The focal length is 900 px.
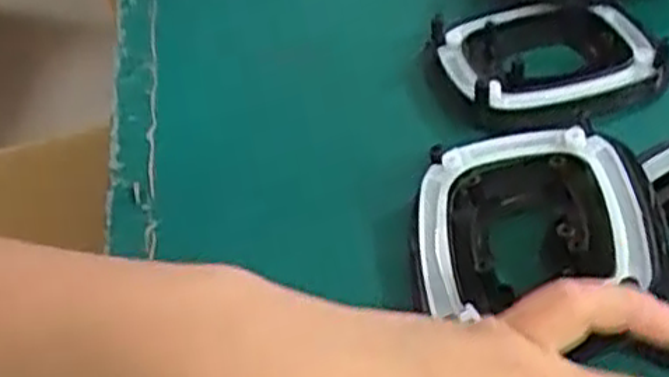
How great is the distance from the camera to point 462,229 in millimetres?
362

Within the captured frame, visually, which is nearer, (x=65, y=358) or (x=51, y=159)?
(x=65, y=358)

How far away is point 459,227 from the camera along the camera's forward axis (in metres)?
0.36

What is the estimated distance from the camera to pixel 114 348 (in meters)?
0.29

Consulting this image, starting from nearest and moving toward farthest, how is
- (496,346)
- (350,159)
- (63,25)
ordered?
(496,346) < (350,159) < (63,25)

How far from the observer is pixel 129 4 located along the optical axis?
565 mm

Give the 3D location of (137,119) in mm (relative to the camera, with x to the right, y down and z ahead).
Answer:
(-99, -35, 457)

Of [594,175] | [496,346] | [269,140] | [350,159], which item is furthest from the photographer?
[350,159]

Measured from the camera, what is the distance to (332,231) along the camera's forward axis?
0.78 meters

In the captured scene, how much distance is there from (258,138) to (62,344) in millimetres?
382

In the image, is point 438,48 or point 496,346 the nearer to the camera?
point 496,346

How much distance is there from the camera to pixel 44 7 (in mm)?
2536

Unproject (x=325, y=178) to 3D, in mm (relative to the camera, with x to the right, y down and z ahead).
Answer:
(-7, -8, 737)

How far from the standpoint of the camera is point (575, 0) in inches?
18.18

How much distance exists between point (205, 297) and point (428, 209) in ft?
0.40

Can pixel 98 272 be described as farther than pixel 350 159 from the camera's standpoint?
No

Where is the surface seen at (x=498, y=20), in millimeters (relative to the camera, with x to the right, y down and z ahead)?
(83, -85, 451)

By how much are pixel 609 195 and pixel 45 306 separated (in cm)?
20.2

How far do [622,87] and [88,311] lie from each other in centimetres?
25.8

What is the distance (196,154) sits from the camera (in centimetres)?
67.5

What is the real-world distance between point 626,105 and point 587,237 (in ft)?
0.36

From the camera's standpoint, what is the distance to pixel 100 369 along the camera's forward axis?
29.2cm
